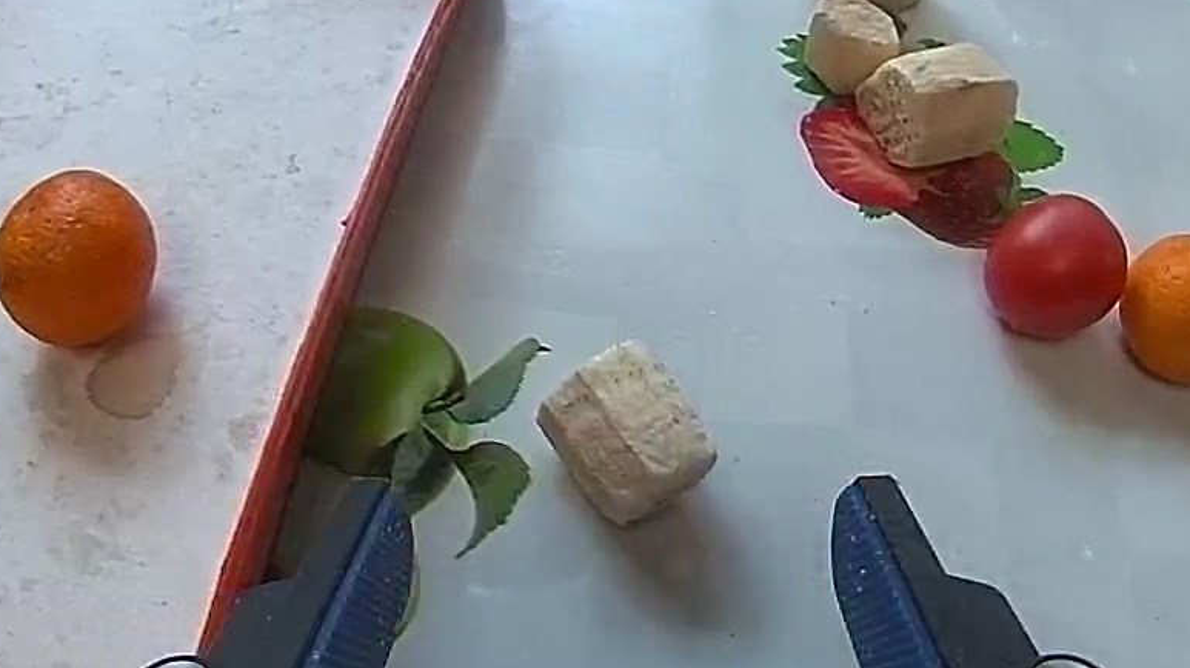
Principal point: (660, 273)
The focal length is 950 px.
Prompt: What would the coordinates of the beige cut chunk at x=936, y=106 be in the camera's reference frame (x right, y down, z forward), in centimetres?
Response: (7.5, -3.4, 21.4)

